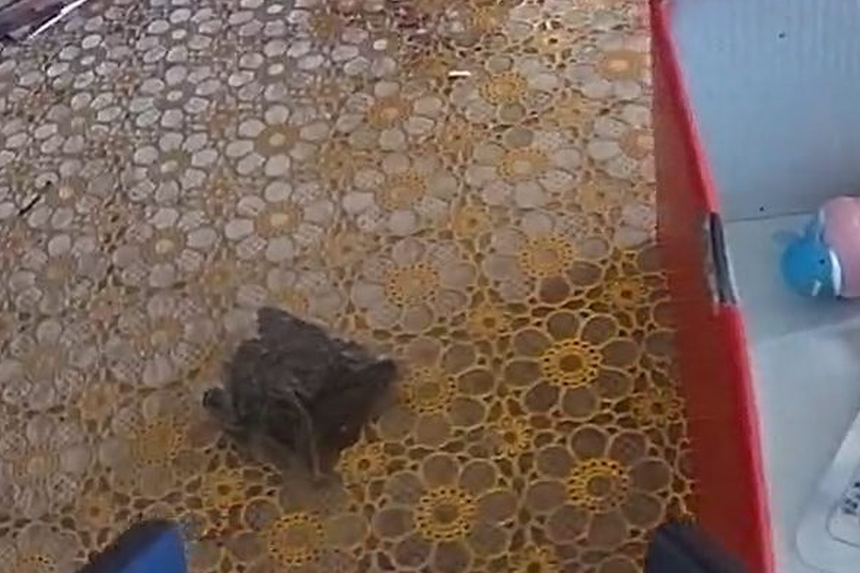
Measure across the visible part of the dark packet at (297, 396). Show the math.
Physical span ≈ 4.7 cm
Opposite edges: (268, 457), (330, 331)
Apparent span = √((330 − 268)² + (457 − 331)²) = 140 px
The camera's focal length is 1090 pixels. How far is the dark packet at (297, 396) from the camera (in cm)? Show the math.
Distance from the camera = focal length × physical span / apparent span = 1090 × 4.7 / 140 = 36.6 cm
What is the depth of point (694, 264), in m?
0.28
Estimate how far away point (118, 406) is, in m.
0.39
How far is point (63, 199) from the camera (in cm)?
46.4
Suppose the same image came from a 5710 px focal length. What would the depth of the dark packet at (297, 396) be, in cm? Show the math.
Distance from the camera = focal length × physical span / apparent span = 5710 × 4.7 / 140 = 191.7 cm
